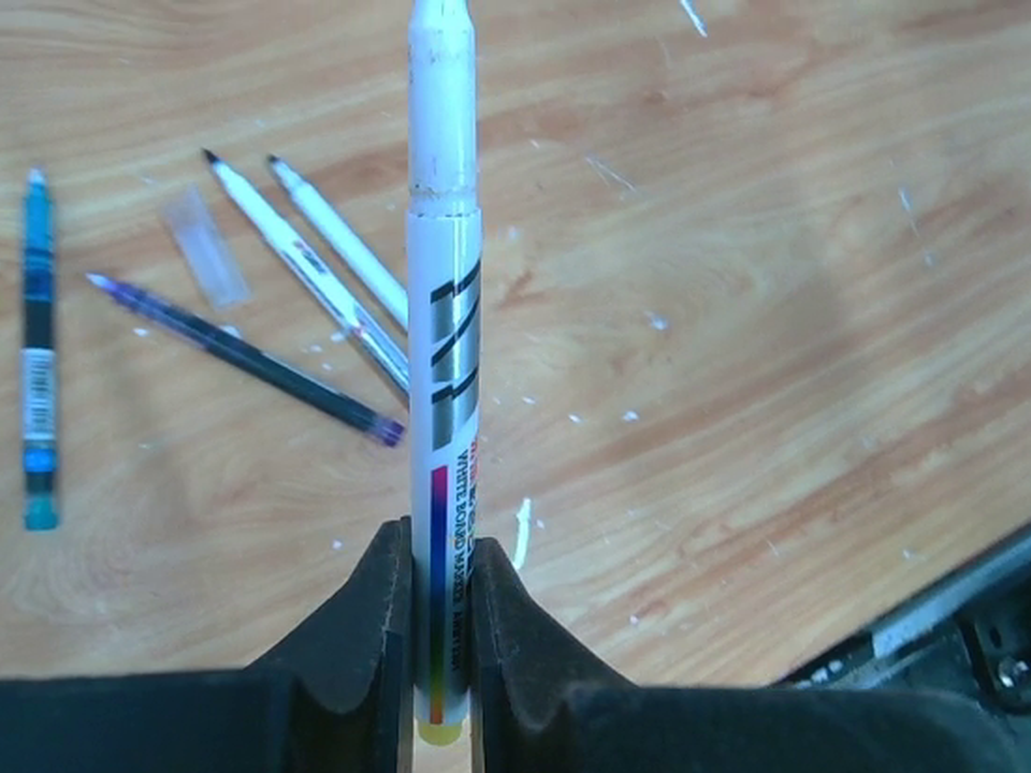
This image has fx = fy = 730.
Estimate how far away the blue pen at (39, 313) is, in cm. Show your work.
Physical span ≈ 12.0 cm
Edges: (39, 169), (39, 528)
Span in the image = 528 - 169 = 359 px
Depth = focal length × physical span / span in the image = 730 × 12.0 / 359 = 24.4 cm
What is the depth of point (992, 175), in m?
0.38
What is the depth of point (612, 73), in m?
0.31
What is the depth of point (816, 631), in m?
0.34
